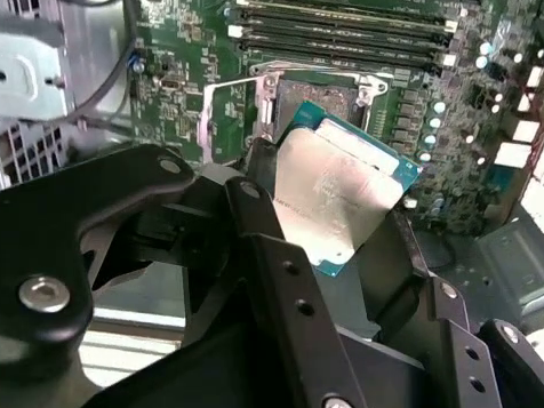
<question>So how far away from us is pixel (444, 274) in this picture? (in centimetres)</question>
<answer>Approximately 34.4 centimetres.</answer>
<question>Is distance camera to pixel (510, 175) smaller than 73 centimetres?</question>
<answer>yes</answer>
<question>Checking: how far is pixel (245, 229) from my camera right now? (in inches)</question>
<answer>Looks like 3.9 inches.</answer>
